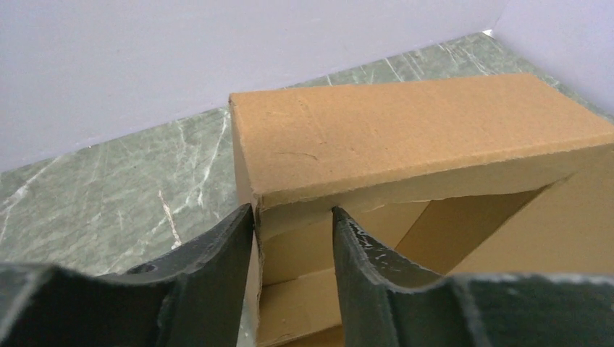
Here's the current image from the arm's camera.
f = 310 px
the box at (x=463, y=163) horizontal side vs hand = right
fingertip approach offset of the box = 1.6 centimetres
